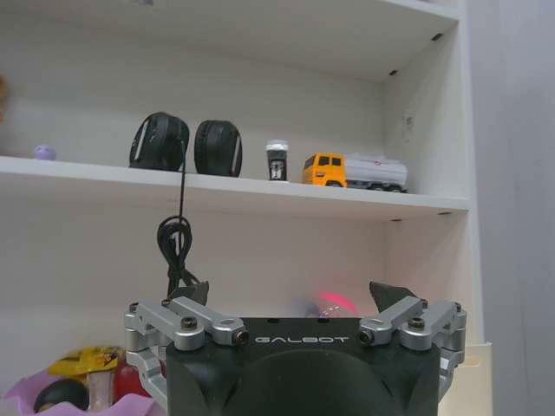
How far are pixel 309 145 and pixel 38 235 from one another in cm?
55.2

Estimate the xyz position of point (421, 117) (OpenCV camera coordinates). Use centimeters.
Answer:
(29.9, -19.0, 68.7)

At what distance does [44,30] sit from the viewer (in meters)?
0.63

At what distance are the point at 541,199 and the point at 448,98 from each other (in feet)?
1.63

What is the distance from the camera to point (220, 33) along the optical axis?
0.66 meters

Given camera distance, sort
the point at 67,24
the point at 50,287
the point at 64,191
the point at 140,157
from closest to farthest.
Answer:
the point at 140,157 → the point at 64,191 → the point at 50,287 → the point at 67,24

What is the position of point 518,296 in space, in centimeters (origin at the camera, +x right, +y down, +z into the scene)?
(66.1, 23.3, 91.1)

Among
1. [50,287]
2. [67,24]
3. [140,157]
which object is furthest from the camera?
[67,24]

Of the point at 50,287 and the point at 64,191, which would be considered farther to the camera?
the point at 50,287

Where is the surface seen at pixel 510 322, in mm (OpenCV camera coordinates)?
(628, 297, 894)

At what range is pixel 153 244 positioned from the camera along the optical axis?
642 mm

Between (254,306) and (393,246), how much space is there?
32.8 cm

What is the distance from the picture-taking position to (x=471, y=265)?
0.55m

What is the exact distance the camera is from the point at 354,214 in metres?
0.65

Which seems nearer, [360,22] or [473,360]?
[473,360]

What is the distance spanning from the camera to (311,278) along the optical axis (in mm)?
718

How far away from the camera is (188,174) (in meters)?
0.44

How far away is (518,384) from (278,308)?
700 millimetres

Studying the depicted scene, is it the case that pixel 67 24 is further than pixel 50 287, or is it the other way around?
pixel 67 24

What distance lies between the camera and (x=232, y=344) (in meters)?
0.12

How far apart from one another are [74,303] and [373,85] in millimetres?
790

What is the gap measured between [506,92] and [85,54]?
110.3cm

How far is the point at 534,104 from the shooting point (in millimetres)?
917
